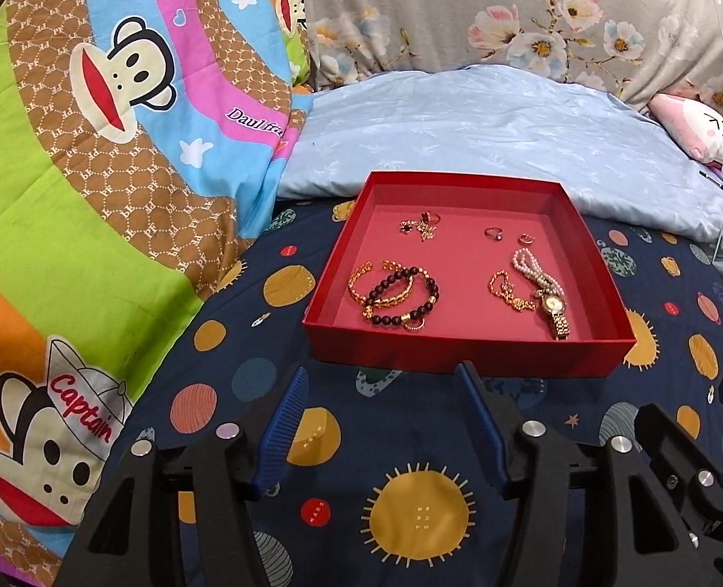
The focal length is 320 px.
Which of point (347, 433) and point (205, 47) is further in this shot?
point (205, 47)

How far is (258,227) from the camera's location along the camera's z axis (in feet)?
1.33

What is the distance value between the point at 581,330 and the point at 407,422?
0.560ft

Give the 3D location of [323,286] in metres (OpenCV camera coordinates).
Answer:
(-0.029, -0.006, 0.245)

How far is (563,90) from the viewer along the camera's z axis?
71.2 centimetres

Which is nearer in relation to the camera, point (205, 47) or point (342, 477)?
point (342, 477)

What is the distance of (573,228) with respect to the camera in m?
0.28

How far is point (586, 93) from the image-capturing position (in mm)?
701

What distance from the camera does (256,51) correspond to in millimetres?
510

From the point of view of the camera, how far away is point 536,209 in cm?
34.6

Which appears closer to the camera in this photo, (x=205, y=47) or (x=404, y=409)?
(x=404, y=409)

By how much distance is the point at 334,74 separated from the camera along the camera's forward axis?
94.4 cm

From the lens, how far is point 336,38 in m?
0.84

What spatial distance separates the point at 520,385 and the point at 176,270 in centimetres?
33.8

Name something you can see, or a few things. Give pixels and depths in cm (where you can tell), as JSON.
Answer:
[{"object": "dark bead bracelet", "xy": [405, 294]}, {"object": "pearl bracelet", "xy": [533, 271]}, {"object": "gold watch", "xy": [556, 314], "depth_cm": 22.9}, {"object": "monkey-print quilt", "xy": [97, 184]}, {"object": "pale blue pillow", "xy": [482, 127], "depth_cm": 50.2}, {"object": "shallow red tray", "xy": [461, 350], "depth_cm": 19.6}]

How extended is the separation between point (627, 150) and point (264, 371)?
0.78m

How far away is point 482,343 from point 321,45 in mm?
1130

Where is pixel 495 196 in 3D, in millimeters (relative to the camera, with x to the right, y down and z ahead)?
(164, -119, 350)
